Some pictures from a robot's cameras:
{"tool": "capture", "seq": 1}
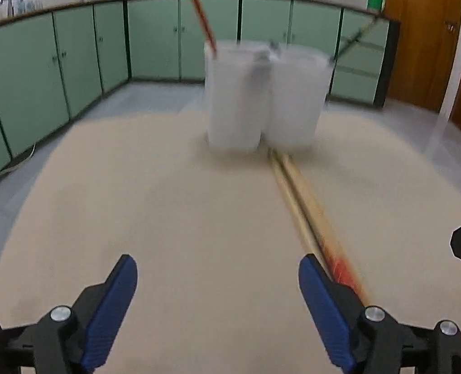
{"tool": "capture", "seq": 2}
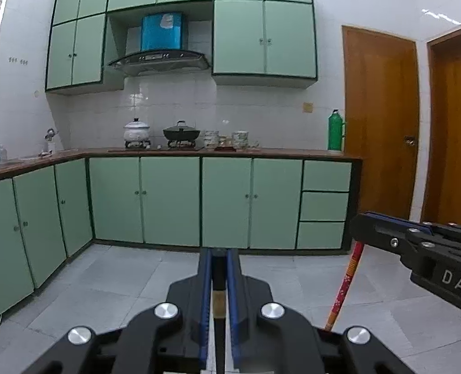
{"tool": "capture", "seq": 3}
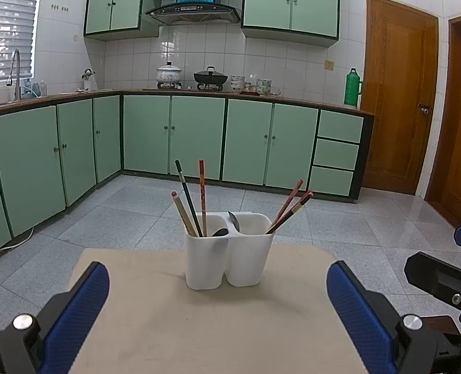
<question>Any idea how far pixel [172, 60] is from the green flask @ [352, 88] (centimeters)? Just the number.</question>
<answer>175.7</answer>
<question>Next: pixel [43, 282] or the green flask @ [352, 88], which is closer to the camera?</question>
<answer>pixel [43, 282]</answer>
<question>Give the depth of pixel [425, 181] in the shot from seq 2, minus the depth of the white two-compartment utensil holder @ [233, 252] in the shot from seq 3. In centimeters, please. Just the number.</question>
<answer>188.6</answer>
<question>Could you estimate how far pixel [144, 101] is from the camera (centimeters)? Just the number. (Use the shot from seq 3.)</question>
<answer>222.7</answer>
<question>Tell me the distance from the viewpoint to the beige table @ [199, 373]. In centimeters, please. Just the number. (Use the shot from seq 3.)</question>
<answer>30.8</answer>
